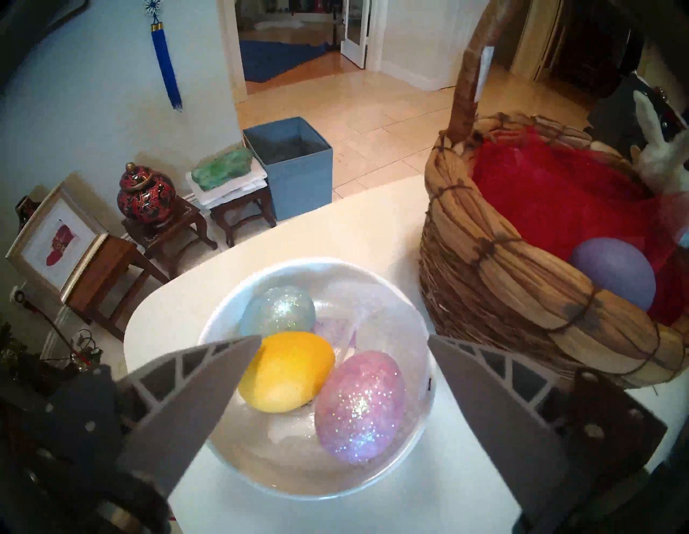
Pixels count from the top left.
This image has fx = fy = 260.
[request] Which one is closer up, the point at 536,137 or the red lacquer jar at 146,194? Answer in a sentence.
[reply] It's the point at 536,137.
